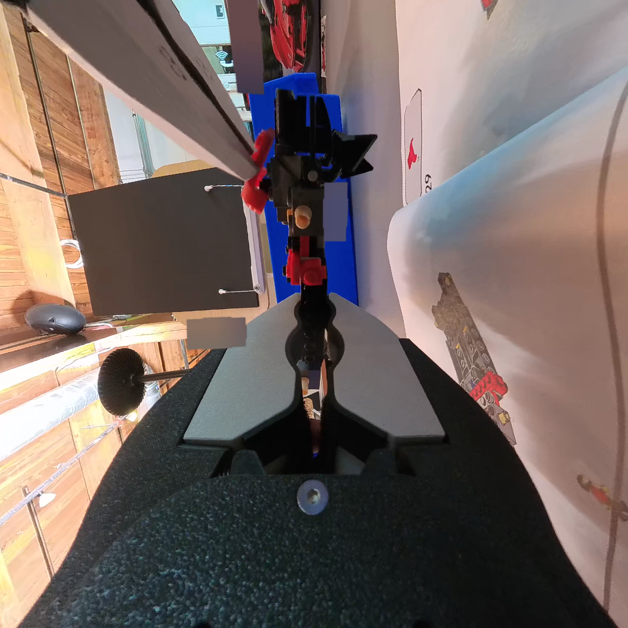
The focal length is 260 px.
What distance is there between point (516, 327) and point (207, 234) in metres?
0.576

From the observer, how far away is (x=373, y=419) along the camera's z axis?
0.068m

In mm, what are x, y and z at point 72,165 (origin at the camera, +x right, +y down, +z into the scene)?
(-3031, -1863, 3302)

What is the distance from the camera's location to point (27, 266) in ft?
8.529

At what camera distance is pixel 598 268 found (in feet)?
0.199

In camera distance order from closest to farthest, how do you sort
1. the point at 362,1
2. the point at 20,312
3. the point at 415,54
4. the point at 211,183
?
the point at 415,54 < the point at 362,1 < the point at 211,183 < the point at 20,312

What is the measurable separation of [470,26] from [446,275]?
0.299 ft

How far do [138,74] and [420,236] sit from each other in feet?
0.398

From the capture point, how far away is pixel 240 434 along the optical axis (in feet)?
0.212

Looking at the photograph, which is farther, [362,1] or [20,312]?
[20,312]

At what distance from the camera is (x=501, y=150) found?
3.38 inches

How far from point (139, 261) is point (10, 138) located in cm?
334.9

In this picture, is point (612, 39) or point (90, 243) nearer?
point (612, 39)

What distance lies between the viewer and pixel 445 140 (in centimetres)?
11.7

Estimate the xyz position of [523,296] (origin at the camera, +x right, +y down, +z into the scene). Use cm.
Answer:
(6.6, -0.5, 8.2)

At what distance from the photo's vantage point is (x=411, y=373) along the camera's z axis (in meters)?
0.081

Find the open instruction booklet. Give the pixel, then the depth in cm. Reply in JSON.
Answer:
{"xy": [509, 271], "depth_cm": 8.6}

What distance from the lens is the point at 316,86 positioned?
29.8 centimetres
